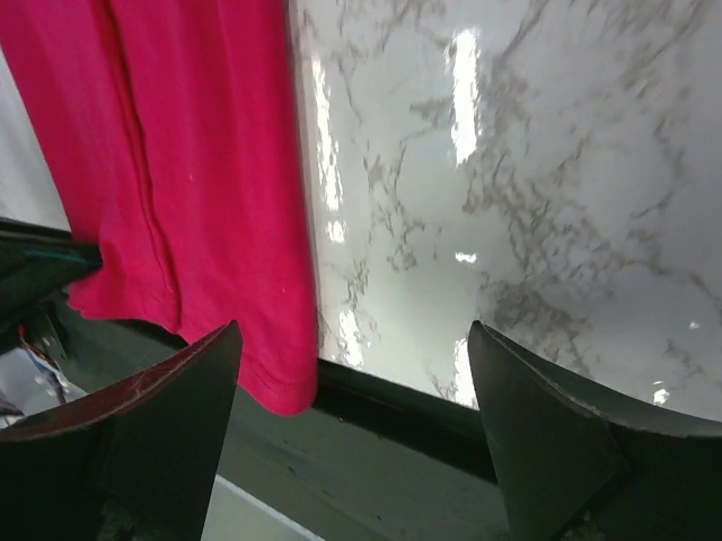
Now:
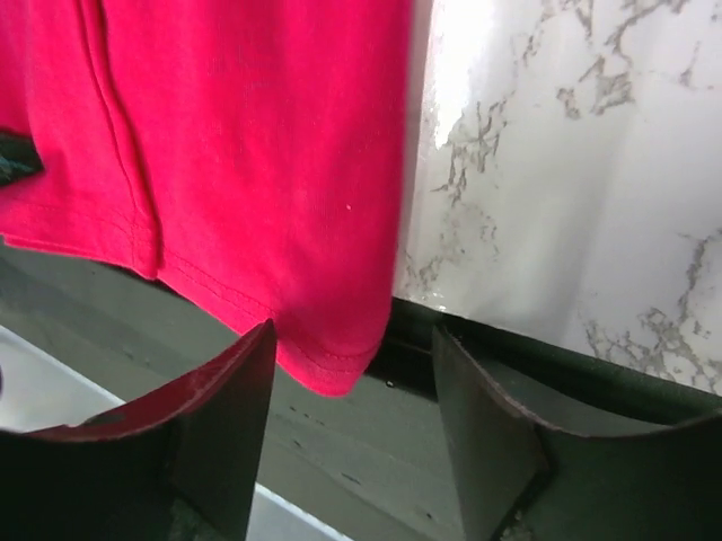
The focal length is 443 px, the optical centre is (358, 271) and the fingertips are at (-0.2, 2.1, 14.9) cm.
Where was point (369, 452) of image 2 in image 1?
[336, 471]
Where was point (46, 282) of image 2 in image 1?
[113, 351]
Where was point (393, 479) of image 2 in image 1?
[353, 491]
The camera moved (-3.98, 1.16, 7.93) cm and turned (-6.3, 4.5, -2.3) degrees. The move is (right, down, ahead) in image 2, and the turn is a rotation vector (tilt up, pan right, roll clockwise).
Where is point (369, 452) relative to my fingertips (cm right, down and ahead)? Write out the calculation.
In image 1: (336, 471)
Lens distortion: small
With the camera's turn undone = (336, 471) rotated by (6.3, -4.5, 2.3) degrees = (296, 414)
Parallax in x = 296 - 369 = -73 px
Pixels from centre = 296 - 358 = -62 px
Depth = (focal length × move right - pixels from centre × move ahead) / parallax = (443 × (-3.98) - (-62) × 7.93) / (-73) = (-1763.14 - (-491.66)) / (-73) = -1271.48 / (-73) = 17.4 cm
Right of the camera = (x - centre x) × depth / focal length = (369 - 358) × 17.4 / 443 = 0.4 cm
Down from the camera = (y - centre y) × depth / focal length = (452 - 271) × 17.4 / 443 = 7.1 cm
Offset = (right, down, depth) - fingertips = (0.4, 7.1, 17.4) - (-0.2, 2.1, 14.9) = (0.6, 5.0, 2.5) cm
Would closing now pinch that exact spot? no
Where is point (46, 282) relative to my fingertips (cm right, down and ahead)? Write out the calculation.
In image 1: (113, 351)
Lens distortion: small
With the camera's turn undone = (113, 351) rotated by (6.3, -4.5, 2.3) degrees = (67, 293)
Parallax in x = 67 - 46 = 21 px
Pixels from centre = 67 - 358 = -291 px
Depth = (focal length × move right - pixels from centre × move ahead) / parallax = (443 × (-3.98) - (-291) × 7.93) / 21 = (-1763.14 - (-2307.63)) / 21 = 544.49 / 21 = 25.9 cm
Right of the camera ≈ -18.5 cm
Down from the camera ≈ 0.6 cm
Offset = (right, down, depth) - fingertips = (-18.5, 0.6, 25.9) - (-0.2, 2.1, 14.9) = (-18.3, -1.5, 11.0) cm
Would closing now pinch that exact spot? no
